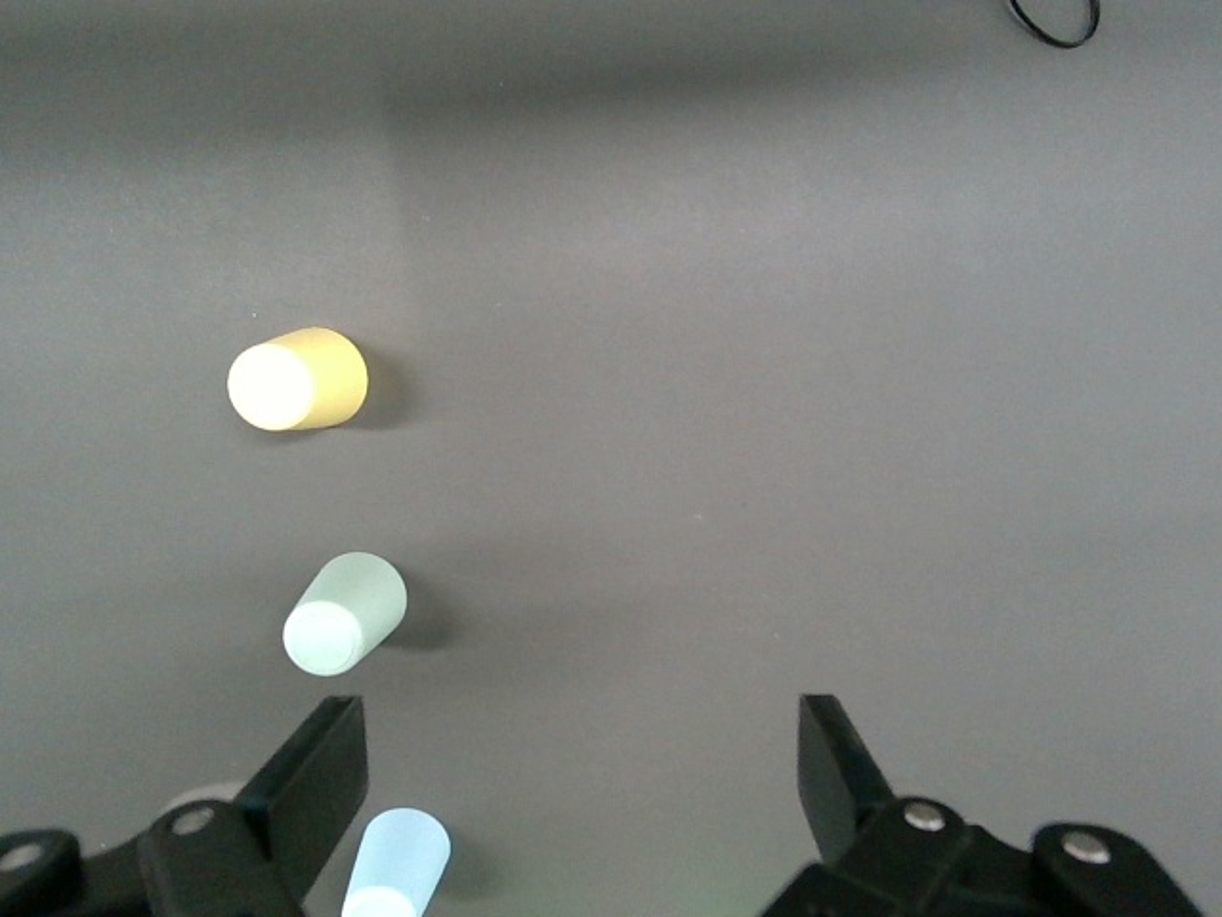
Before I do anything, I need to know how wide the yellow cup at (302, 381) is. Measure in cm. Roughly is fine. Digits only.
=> 7
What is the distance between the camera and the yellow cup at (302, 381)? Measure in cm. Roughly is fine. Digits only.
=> 48
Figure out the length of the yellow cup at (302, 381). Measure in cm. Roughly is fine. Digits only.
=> 10
